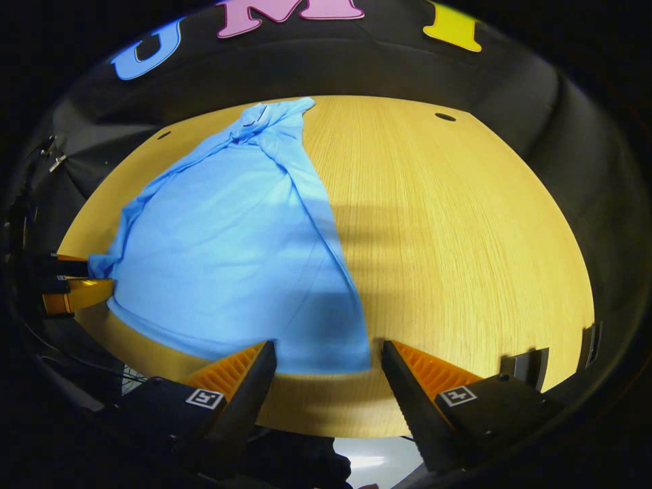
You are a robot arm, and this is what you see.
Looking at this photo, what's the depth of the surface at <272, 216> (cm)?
20.6

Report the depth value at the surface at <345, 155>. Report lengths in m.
0.266

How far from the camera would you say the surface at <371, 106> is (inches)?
16.0

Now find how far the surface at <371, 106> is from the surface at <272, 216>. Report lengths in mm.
423

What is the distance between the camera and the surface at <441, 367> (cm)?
9.0

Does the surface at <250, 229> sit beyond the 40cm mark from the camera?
no

